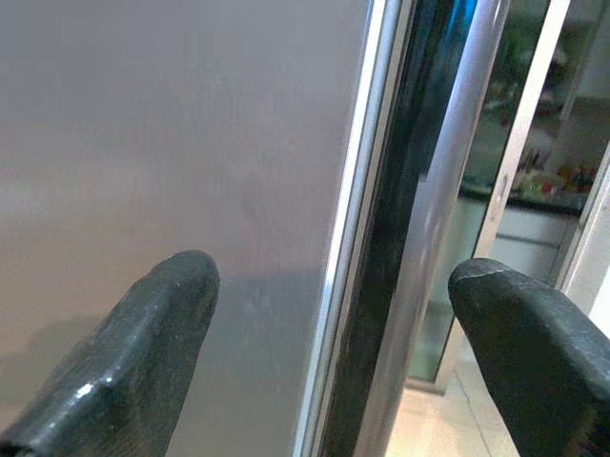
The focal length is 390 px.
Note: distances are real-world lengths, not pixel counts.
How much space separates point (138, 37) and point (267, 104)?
42 mm

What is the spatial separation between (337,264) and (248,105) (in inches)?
2.41

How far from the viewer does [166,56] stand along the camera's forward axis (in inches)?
4.54

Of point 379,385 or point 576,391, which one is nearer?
point 576,391

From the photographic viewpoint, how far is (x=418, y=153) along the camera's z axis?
125 mm

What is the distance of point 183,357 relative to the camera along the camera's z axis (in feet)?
0.25

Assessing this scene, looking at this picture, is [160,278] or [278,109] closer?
[160,278]

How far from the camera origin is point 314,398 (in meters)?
0.16

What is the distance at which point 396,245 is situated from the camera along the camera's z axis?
0.448 ft

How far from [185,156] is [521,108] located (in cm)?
112.6

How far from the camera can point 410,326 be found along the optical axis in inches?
5.80

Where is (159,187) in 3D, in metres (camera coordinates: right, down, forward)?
(-0.050, -0.014, 0.130)

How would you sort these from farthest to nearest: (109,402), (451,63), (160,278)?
(451,63)
(160,278)
(109,402)

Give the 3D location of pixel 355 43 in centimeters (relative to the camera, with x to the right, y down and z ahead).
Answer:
(1.4, -5.4, 11.3)

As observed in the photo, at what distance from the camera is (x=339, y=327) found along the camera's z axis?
0.485 feet

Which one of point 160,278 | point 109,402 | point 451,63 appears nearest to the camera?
point 109,402

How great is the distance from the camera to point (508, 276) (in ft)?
0.27

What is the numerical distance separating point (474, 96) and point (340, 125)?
0.139 ft

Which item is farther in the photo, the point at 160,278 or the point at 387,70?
the point at 387,70

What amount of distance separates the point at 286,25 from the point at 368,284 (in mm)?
89

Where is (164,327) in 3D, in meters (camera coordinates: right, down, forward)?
(-0.025, 0.017, 0.067)

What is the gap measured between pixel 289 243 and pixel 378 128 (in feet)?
0.16

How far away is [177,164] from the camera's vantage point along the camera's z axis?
0.13 metres
